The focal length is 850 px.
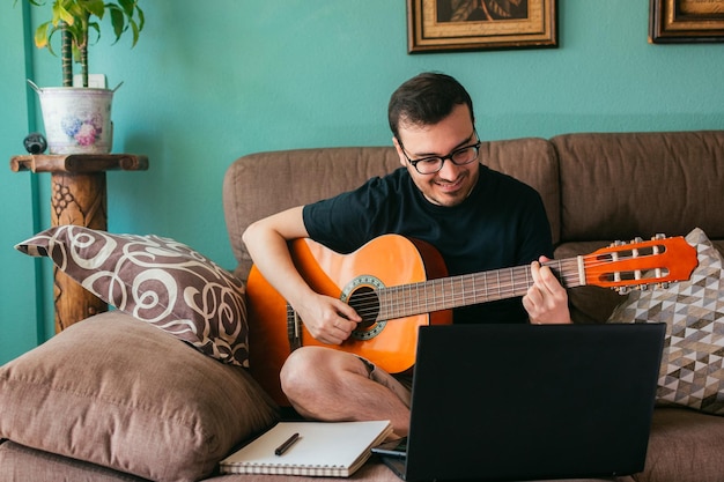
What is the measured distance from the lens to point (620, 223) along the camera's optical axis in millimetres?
2217

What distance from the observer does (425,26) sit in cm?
254

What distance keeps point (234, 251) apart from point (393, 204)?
0.56 metres

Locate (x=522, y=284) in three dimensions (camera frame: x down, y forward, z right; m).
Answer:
(0.08, 1.63, 0.31)

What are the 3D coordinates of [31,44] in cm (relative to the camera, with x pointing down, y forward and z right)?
(-61, 265, -103)

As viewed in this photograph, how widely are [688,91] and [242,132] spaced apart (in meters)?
1.34

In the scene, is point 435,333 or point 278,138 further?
point 278,138

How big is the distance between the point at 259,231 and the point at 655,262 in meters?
0.94

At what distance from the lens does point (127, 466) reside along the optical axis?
1.48m

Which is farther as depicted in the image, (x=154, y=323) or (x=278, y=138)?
(x=278, y=138)

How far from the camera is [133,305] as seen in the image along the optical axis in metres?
1.79

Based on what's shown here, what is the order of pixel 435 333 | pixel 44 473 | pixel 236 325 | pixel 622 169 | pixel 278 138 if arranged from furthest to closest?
pixel 278 138 > pixel 622 169 > pixel 236 325 > pixel 44 473 > pixel 435 333

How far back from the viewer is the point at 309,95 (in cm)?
261

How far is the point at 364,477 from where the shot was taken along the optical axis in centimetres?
143

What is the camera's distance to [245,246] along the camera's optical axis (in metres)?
2.25

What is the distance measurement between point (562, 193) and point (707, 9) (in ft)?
2.48

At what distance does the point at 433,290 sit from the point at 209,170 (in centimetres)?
114

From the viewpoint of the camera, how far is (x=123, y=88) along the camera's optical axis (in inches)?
104

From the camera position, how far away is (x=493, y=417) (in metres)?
1.30

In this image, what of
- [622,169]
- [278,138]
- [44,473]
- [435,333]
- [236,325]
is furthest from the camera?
[278,138]

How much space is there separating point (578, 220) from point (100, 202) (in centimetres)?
131

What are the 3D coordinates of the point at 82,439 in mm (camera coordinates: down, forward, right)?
(349, 1494, -490)

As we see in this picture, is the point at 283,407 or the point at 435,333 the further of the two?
the point at 283,407
